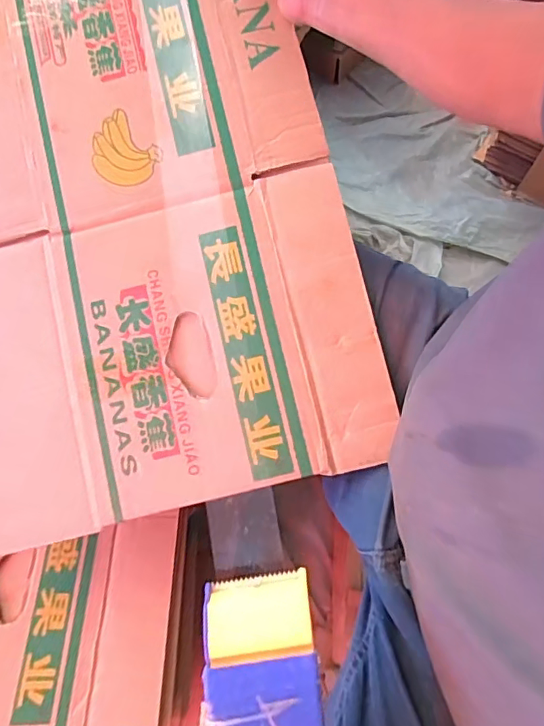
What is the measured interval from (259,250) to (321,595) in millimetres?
534

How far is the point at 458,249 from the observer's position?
37.75 inches

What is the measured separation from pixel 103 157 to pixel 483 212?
790 millimetres

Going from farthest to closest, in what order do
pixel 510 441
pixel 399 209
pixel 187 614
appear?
pixel 399 209 > pixel 187 614 > pixel 510 441

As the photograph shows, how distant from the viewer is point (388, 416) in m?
0.429

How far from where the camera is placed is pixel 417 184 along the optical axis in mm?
1031

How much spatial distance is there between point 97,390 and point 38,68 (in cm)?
31.0

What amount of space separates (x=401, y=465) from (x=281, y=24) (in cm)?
39.4

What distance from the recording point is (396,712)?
0.386 m

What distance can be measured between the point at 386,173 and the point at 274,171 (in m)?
0.670

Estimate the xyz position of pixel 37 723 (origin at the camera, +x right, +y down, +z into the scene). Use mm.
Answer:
(-207, 309, 522)

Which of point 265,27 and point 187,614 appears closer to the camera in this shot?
point 265,27

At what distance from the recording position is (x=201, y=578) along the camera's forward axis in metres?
0.582

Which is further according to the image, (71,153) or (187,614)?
(187,614)

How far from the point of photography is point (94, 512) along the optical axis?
18.47 inches

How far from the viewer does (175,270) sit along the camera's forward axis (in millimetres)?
444

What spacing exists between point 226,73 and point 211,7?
0.068 m

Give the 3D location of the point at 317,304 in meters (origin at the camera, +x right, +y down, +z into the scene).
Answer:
(0.041, -0.057, 0.430)

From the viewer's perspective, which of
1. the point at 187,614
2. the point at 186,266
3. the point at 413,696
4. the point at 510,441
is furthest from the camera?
the point at 187,614

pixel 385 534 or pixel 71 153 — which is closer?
pixel 385 534

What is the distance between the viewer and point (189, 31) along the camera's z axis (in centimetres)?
42.1

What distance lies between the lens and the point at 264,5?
0.413 metres

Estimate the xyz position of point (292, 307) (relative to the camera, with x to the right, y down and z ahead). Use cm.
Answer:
(1.9, -5.4, 43.3)
